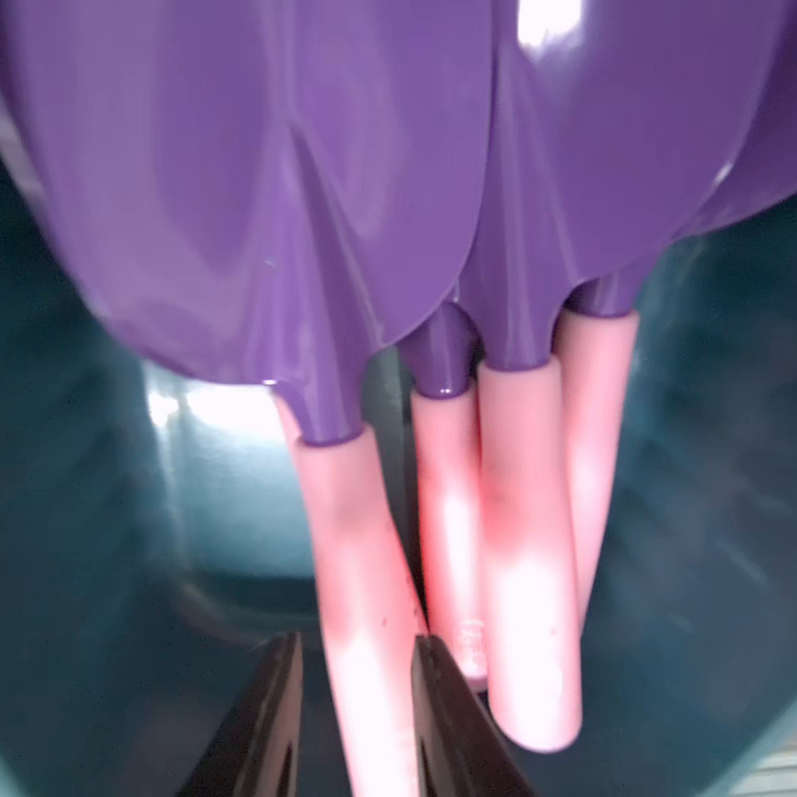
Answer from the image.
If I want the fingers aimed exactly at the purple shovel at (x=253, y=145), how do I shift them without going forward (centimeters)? Left: 1.7 centimeters, up: 9.0 centimeters.
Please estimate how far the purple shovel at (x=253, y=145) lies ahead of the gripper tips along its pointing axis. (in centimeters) Roughly 1.2 centimeters.
